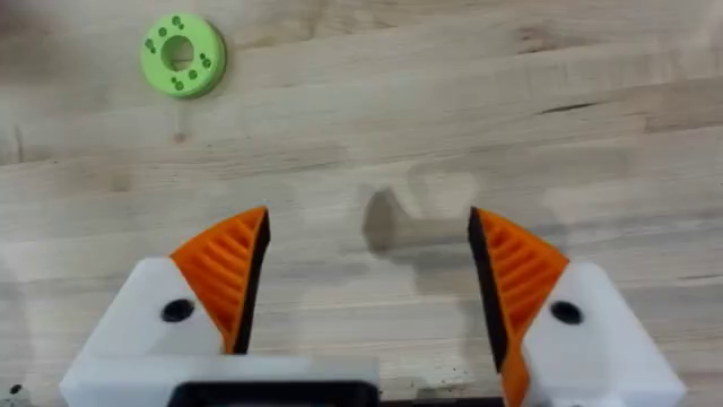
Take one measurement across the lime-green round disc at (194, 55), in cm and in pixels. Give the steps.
Physical size ≈ 9.2 cm
Edge pixels: (141, 55), (225, 55)
Size in pixels = 225 - 141 = 84 px
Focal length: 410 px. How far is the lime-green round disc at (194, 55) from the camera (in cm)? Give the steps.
Depth = focal length · physical size / size in pixels = 410 · 9.2 / 84 = 44.9 cm
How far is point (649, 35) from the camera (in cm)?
39.5
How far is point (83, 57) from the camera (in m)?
0.475
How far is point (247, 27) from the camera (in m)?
0.448
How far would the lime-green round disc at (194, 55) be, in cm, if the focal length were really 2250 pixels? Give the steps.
Depth = focal length · physical size / size in pixels = 2250 · 9.2 / 84 = 246.4 cm
